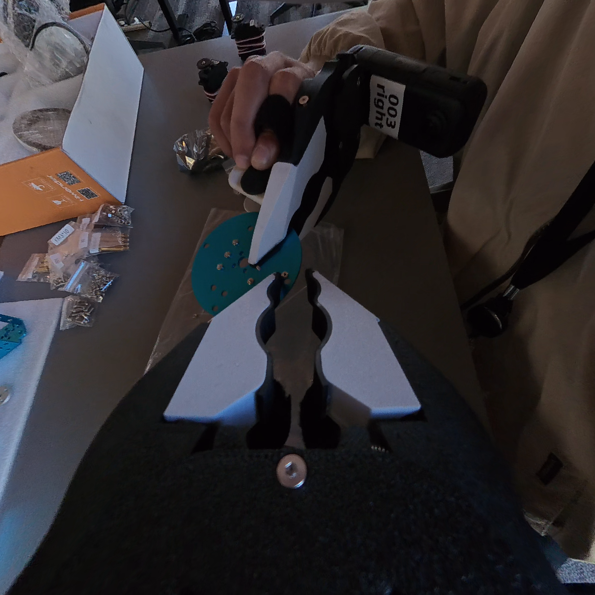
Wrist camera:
1. Could you estimate how far the surface at (18, 123) is from the camera in millimetres? Return JSON.
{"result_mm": 320}
2. Could you estimate how far the surface at (238, 158) is from the camera in millimetres? Return JSON.
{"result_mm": 168}
3. Could you estimate how far the surface at (301, 425) is from the camera in millimetres? Return JSON.
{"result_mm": 216}
4. Could you estimate how far the surface at (50, 83) is from the camera in millimetres? Return JSON.
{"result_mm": 356}
5. Could you estimate how far the surface at (356, 39) is from the camera in millimetres? Return JSON.
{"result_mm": 244}
6. Could you estimate how far the surface at (129, 415) is from the camera in millimetres? Return JSON.
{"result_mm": 63}
